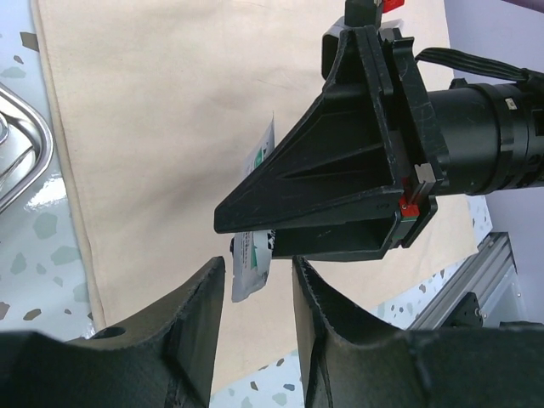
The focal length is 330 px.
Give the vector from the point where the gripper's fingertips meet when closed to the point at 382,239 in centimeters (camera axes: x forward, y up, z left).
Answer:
(2.3, 0.8, -6.3)

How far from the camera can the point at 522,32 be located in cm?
54.4

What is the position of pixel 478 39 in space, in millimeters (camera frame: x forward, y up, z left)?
(590, 301, -361)

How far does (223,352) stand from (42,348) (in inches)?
11.59

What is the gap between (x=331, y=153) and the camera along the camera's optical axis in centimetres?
15.3

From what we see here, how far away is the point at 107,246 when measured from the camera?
253mm

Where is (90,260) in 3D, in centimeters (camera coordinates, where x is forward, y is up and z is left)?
(24.6, -4.0, 14.0)

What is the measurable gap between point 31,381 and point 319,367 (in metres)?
0.057

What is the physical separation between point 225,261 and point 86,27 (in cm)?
22.2

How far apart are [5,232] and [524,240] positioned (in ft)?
2.721

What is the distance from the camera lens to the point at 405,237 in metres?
0.169

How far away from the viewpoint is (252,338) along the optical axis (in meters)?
0.324

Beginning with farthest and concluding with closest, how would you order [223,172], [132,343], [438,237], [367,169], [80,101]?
1. [438,237]
2. [223,172]
3. [80,101]
4. [367,169]
5. [132,343]

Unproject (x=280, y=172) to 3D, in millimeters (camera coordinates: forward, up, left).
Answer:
(154, 16, -1)

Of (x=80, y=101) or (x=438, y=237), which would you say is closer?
(x=80, y=101)

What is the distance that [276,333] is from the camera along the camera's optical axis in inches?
13.42

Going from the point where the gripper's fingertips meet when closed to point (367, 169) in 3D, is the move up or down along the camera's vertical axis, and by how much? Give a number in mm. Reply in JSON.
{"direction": "up", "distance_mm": 41}

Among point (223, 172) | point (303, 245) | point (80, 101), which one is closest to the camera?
point (303, 245)

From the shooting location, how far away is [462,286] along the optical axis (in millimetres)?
581

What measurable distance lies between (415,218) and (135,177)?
216mm

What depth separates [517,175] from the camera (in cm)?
16.2

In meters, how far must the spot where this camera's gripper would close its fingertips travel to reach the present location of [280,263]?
0.205

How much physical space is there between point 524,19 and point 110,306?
2.342 ft

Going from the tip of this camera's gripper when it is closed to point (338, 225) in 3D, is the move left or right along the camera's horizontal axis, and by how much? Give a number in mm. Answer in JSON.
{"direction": "right", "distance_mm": 42}

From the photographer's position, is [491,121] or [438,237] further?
[438,237]

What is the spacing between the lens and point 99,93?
256mm

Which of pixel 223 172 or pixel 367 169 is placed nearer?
pixel 367 169
